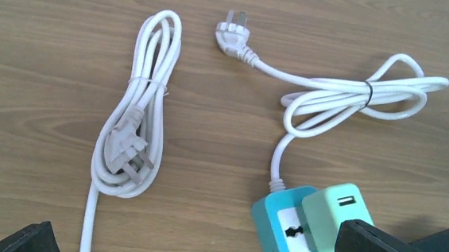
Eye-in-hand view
<question>Getting the mint-green USB charger to the plug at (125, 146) means moving it which way on screen, right or left?</question>
<answer>left</answer>
<question>Direction check: does moving the teal power strip to the plug mean going left or right in the image?</question>
<answer>left</answer>
<question>With respect to the plug, does the teal power strip appear down or up in the frame?</question>
<answer>down</answer>
<question>With respect to the image's vertical axis, is the mint-green USB charger displaced down or up from the plug?</question>
<answer>down</answer>
